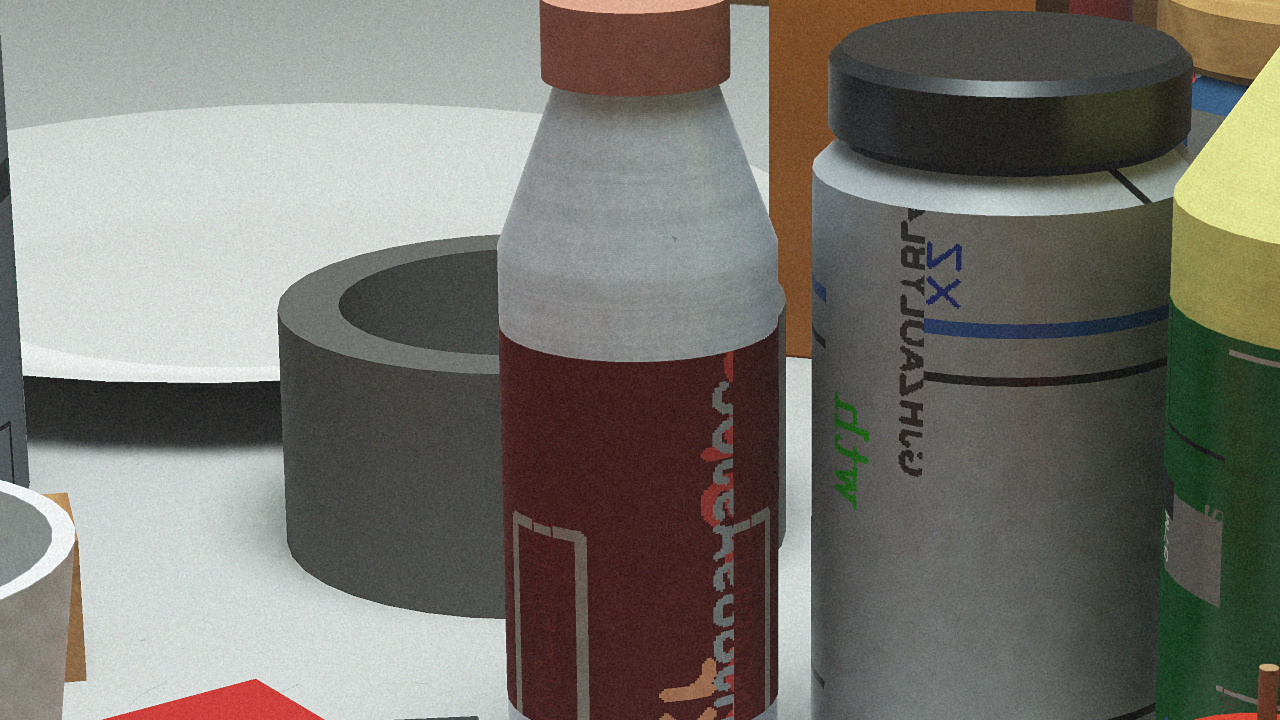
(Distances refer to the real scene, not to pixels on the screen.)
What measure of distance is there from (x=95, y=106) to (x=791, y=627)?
47.7 centimetres

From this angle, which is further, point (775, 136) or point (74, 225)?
point (74, 225)

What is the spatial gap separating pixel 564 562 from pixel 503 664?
82 mm

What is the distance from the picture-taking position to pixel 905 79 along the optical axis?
1.812ft

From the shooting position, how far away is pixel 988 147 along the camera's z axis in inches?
21.57

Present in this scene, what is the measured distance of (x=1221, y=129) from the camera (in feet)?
1.740

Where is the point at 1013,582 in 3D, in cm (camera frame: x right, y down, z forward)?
(5.9, 3.5, 56.6)

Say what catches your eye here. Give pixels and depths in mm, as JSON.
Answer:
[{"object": "jar", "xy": [992, 366], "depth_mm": 555}]

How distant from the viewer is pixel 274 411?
79.2 centimetres

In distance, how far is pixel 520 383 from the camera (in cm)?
56.8

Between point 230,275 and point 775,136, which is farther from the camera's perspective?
point 230,275

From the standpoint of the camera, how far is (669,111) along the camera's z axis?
55.5 cm

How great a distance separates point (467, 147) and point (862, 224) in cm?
42.1

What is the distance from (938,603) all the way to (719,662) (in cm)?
3.7

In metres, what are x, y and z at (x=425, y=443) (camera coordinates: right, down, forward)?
(-0.040, 0.015, 0.662)

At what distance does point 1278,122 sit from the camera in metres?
0.515

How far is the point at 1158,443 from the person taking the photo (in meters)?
0.569

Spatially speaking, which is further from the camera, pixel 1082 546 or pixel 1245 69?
pixel 1245 69
